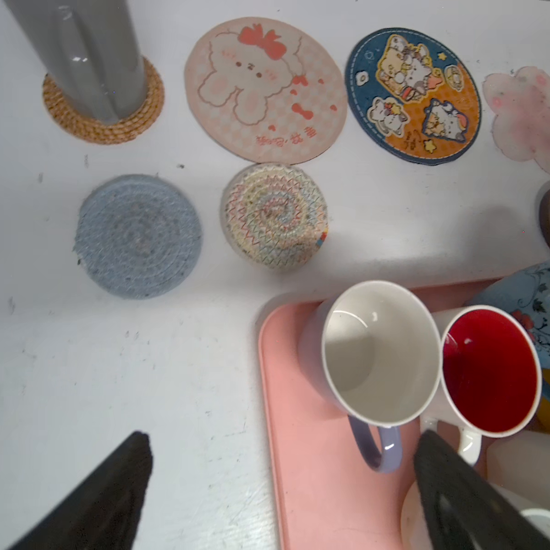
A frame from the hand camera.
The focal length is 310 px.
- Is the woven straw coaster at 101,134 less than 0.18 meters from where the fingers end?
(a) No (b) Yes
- a
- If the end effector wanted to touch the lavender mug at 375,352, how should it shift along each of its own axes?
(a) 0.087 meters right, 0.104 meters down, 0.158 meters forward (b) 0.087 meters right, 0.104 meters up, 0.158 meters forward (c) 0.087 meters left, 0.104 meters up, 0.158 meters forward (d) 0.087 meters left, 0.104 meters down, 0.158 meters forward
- a
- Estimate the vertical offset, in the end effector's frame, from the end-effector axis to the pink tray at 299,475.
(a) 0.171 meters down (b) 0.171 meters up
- a
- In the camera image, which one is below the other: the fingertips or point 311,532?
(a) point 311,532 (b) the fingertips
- a
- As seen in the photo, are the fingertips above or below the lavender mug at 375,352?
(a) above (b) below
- b
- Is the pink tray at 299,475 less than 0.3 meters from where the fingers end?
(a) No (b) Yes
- b
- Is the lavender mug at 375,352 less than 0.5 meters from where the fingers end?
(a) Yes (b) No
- a
